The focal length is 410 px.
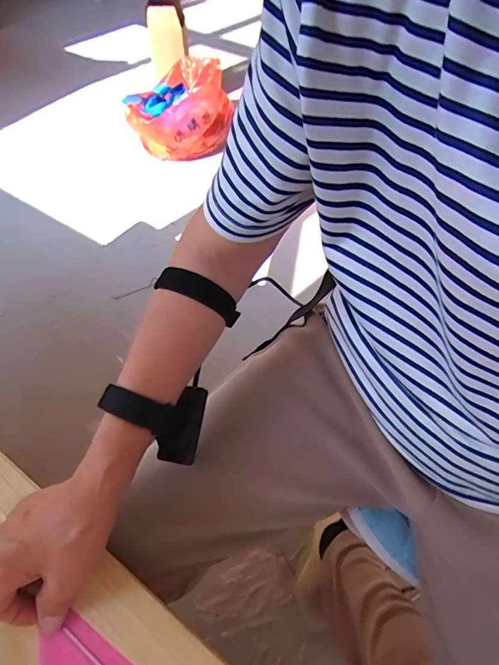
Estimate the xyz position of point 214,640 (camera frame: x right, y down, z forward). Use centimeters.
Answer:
(-6.2, 53.9, 72.4)

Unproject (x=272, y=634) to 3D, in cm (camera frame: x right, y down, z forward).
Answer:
(4.1, 54.0, 74.0)

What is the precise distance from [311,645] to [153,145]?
1492 millimetres

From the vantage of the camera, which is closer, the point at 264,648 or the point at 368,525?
the point at 368,525

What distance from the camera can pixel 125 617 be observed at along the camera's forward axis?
325 mm

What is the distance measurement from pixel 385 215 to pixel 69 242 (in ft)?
4.005

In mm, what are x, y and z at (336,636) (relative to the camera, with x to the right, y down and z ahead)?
(126, 437, 595)

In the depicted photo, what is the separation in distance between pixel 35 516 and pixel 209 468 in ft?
0.488

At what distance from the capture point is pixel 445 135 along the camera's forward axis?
0.623 feet

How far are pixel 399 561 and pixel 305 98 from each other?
1.452ft

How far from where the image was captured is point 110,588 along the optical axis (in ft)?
1.087

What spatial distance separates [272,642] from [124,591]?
0.545 meters

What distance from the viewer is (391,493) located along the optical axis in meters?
0.382

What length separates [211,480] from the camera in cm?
39.2

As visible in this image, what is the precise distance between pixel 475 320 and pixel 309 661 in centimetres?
75.0

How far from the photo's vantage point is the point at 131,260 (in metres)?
1.333

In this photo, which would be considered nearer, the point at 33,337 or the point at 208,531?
the point at 208,531

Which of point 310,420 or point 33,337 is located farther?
point 33,337

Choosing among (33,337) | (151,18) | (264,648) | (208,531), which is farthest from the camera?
(151,18)

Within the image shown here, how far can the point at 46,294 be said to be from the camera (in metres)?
1.195

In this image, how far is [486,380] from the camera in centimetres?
24.7

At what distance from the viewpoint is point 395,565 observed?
438 mm

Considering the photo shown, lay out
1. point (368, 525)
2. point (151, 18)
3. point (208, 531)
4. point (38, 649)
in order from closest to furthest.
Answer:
point (38, 649) < point (208, 531) < point (368, 525) < point (151, 18)
